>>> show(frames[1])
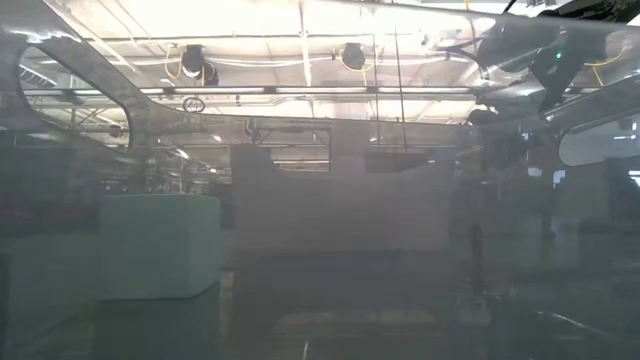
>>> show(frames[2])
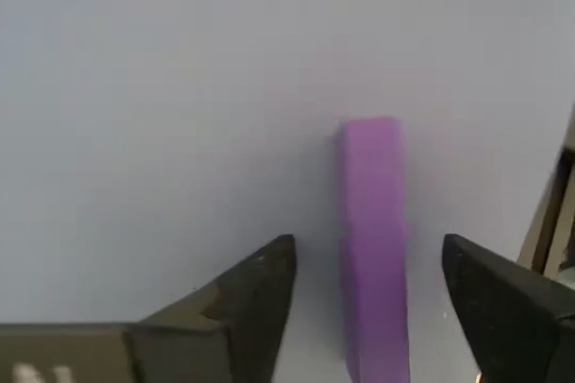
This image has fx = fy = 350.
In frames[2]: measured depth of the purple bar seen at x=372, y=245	3 inches
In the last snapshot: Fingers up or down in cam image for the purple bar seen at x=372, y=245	up
